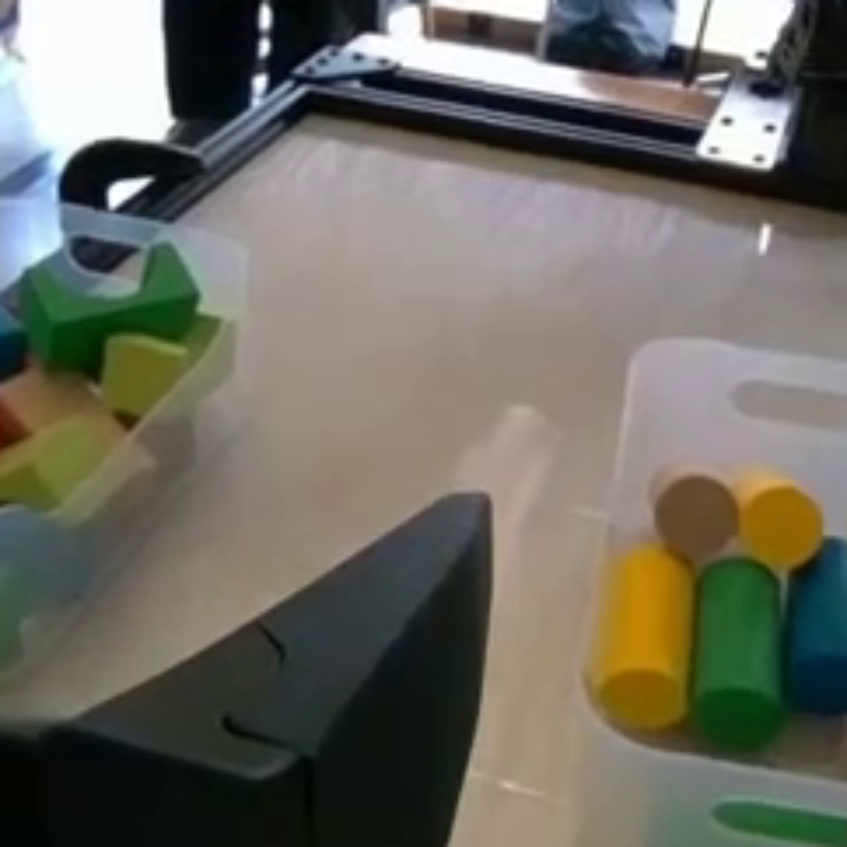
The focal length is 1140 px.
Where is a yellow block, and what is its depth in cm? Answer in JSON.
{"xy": [638, 659], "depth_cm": 36.9}
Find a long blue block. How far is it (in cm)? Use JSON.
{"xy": [827, 617], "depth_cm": 38.7}
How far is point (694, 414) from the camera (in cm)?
43.8
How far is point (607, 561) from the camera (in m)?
0.416
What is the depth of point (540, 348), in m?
0.579
